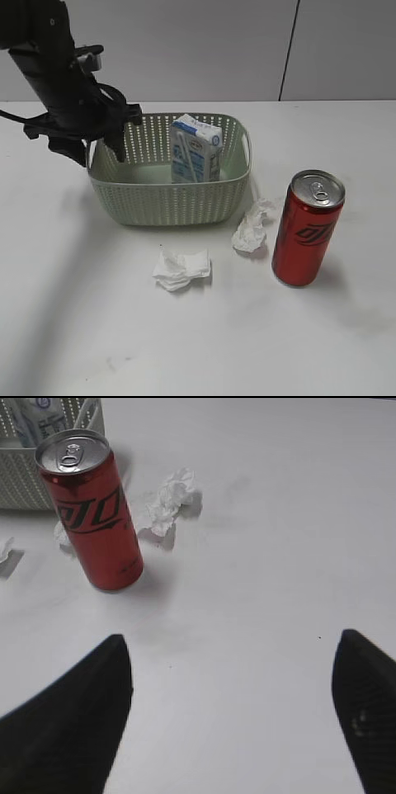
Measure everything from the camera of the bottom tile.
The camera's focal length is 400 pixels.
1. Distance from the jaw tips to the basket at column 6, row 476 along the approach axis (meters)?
0.309m
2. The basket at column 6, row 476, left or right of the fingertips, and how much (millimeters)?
left 216mm
